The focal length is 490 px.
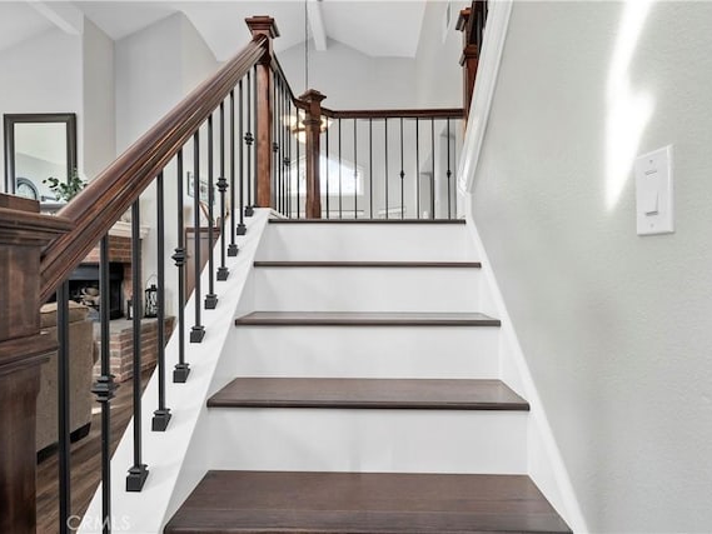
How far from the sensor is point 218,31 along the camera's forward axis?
7.14 metres

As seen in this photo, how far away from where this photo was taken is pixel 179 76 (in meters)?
6.17

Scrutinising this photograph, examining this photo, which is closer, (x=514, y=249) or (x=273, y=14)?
(x=514, y=249)

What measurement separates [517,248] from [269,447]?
2.97ft

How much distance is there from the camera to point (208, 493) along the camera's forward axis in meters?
1.15

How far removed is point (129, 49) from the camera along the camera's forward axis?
6.17 meters

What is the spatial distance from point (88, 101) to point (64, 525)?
5.96m

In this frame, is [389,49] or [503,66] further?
[389,49]

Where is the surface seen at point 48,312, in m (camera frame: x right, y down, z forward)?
(-1.38, 0.20, 2.19)

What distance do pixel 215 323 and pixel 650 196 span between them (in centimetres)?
118

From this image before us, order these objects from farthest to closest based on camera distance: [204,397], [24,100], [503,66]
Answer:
[24,100] > [503,66] > [204,397]

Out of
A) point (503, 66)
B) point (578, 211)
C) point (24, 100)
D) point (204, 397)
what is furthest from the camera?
point (24, 100)

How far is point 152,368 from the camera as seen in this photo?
16.1 ft

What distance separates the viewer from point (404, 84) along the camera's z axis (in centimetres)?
869

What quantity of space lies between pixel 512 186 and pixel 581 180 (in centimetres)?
51

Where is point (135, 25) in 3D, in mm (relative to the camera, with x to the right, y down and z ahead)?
(-2728, -2991, 6055)

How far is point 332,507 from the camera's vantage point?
3.58 feet

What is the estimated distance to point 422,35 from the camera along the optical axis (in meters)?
7.36

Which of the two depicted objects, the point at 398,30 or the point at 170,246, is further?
the point at 398,30

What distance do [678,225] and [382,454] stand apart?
91 cm

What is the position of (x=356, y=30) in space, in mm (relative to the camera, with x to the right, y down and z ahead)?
(0, -3910, 8078)

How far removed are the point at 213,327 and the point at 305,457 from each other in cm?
47

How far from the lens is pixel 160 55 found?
617 centimetres
